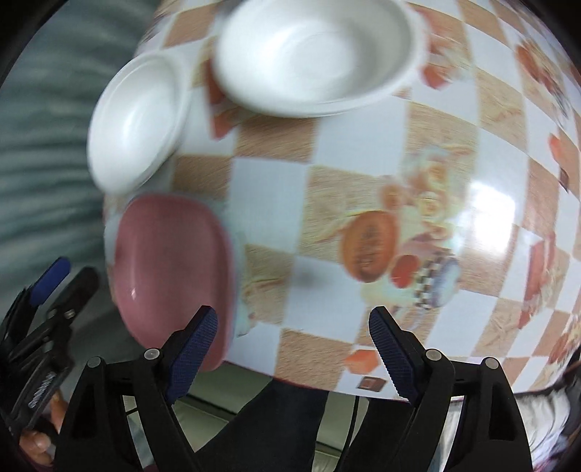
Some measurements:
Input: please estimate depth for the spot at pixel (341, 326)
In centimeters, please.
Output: ~15.1 cm
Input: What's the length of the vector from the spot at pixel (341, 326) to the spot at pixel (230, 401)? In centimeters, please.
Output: ~69.8 cm
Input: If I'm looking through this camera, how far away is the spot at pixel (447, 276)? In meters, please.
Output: ~0.132 m
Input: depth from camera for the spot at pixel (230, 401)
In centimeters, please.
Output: ~61.0 cm
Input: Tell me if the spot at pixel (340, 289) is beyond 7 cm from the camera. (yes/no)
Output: yes
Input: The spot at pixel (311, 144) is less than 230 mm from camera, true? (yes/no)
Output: yes
